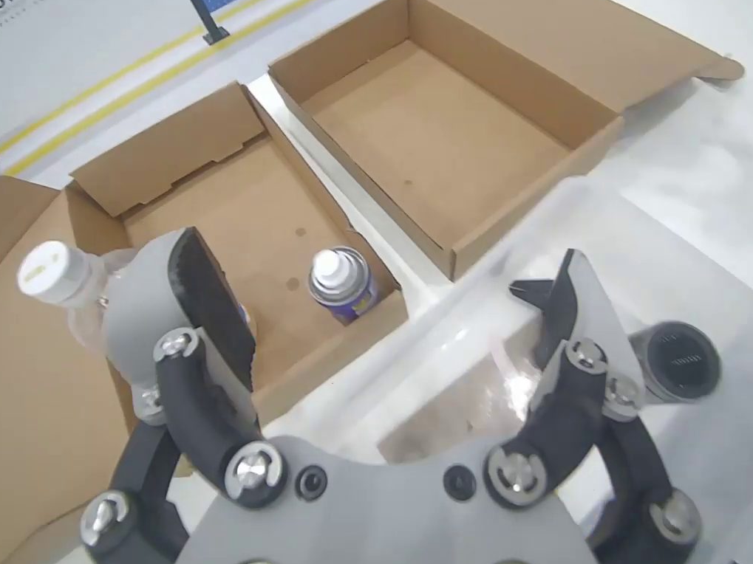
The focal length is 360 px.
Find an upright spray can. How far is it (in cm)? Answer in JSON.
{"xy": [341, 280], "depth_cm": 22.9}
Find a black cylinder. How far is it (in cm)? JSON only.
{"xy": [675, 356], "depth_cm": 21.5}
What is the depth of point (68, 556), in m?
0.255
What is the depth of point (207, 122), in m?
0.396
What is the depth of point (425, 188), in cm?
37.9
